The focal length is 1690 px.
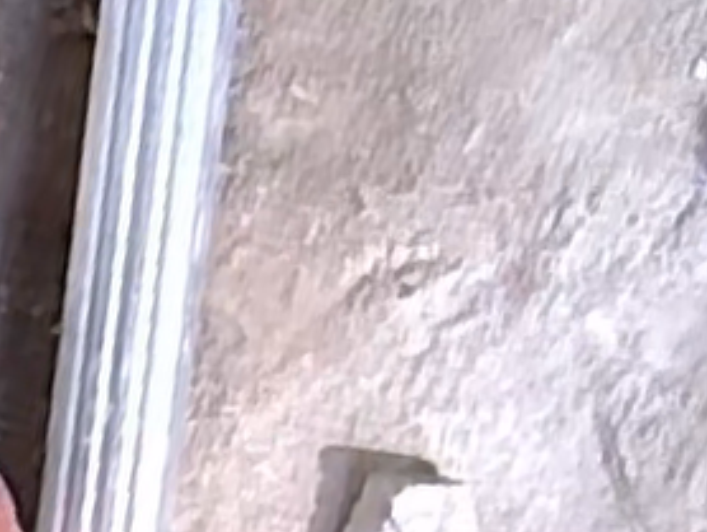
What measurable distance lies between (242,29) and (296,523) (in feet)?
0.421

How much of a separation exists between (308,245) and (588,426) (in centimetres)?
8.6

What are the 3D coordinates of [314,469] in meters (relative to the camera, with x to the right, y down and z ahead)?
(-0.010, 0.053, 0.435)

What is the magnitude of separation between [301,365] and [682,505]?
10.4 centimetres

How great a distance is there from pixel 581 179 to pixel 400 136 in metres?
0.048

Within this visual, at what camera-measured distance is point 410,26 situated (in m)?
0.439

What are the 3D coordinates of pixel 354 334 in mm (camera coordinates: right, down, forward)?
(0, 18, 435)

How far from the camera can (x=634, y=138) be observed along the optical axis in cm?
44.1

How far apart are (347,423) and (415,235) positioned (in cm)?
5.2

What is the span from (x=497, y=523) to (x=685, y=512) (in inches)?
1.88

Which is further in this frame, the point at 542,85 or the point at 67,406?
the point at 542,85

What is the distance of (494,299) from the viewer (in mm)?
436

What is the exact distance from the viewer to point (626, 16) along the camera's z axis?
1.449 feet

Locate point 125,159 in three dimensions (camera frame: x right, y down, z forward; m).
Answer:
(-0.054, -0.026, 0.402)

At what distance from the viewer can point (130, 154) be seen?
40.2 cm

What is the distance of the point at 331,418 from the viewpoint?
435 millimetres

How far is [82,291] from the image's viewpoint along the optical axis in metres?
0.401

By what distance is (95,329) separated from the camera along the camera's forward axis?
1.314ft

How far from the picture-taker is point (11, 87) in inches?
17.14
